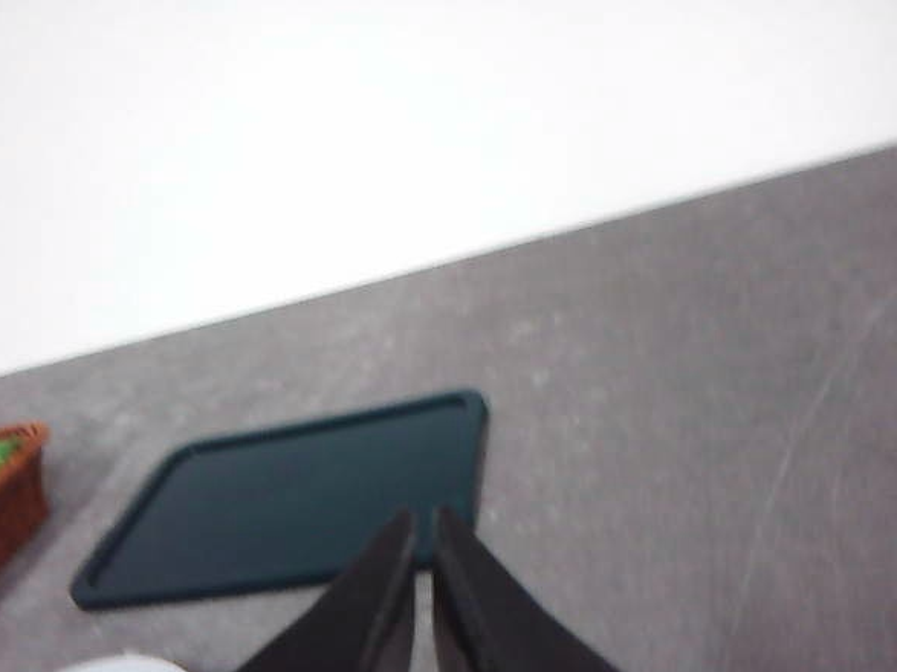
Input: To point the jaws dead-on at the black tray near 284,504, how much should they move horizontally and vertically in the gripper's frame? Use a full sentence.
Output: Aligning the claw with the black tray near 284,504 in the gripper frame takes 88 millimetres left and 174 millimetres down.
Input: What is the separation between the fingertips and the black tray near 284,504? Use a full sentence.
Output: The black tray near 284,504 sits 340 millimetres from the gripper's fingertips.
